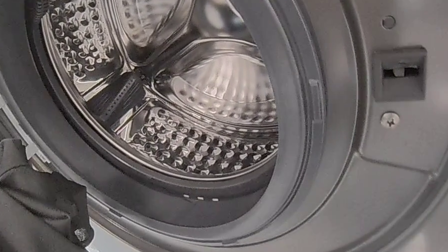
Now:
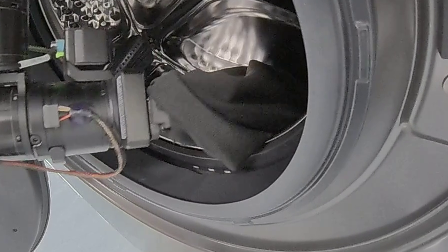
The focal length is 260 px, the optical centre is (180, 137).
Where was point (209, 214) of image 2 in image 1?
[199, 237]
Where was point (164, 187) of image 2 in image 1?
[157, 214]
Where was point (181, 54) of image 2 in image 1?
[171, 90]
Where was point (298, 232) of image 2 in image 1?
[279, 250]
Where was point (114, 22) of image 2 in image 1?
[109, 59]
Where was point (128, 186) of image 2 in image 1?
[123, 213]
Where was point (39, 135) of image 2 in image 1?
moved
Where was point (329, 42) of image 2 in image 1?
[290, 94]
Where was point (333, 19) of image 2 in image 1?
[292, 77]
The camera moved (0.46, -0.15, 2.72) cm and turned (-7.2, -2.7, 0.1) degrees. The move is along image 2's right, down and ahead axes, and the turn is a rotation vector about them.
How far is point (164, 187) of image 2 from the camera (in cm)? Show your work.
Match in image 1: (157, 214)
Lens distortion: small
With the camera's turn undone = (157, 214) rotated by (7.2, 2.7, -0.1) degrees = (170, 179)
Shift in y = 179 - 187 = -8 px, too small to triangulate
Estimated depth ≈ 27.4 cm
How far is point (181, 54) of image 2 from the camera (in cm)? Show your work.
Match in image 1: (171, 90)
Lens distortion: small
With the camera's turn undone = (171, 90) rotated by (7.2, 2.7, -0.1) degrees = (183, 55)
Shift in x = 183 - 181 = 2 px, too small to triangulate
Estimated depth ≈ 49.8 cm
